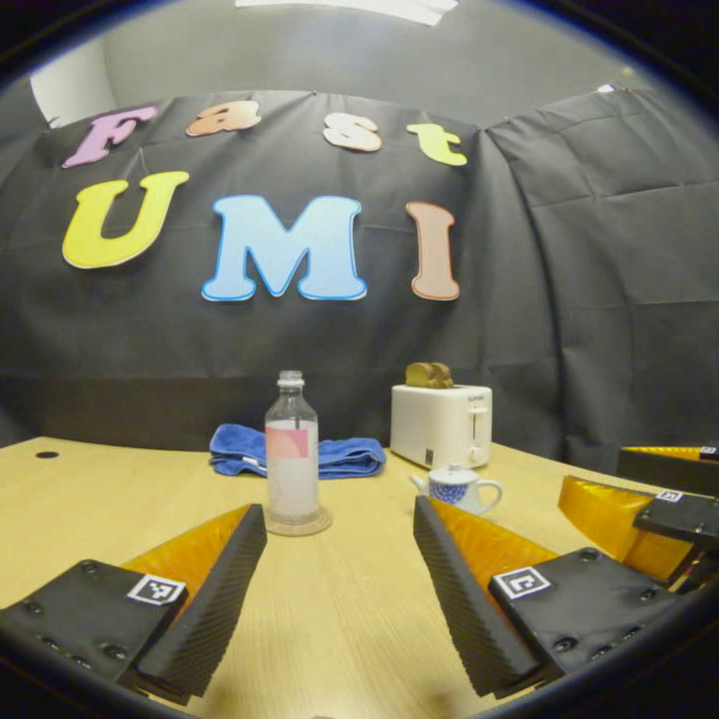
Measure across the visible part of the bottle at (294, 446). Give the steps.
True span ≈ 5.9 cm
Edge pixels: (266, 448), (317, 446)
Span in pixels = sqrt((317 - 266)^2 + (448 - 446)^2) = 51 px
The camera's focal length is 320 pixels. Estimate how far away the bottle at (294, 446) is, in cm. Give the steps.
Depth = focal length * true span / span in pixels = 320 * 5.9 / 51 = 37.0 cm
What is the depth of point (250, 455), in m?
0.563
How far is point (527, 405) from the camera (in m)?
0.746
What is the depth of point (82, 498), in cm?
33.2
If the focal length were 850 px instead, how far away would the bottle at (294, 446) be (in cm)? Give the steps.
Depth = focal length * true span / span in pixels = 850 * 5.9 / 51 = 98.3 cm
